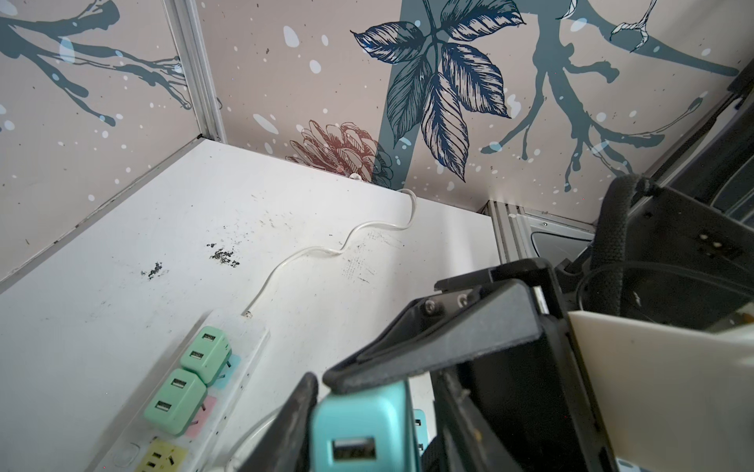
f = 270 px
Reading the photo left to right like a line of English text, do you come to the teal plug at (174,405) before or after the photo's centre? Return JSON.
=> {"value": "before"}
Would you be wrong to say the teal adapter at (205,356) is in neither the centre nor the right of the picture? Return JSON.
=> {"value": "no"}
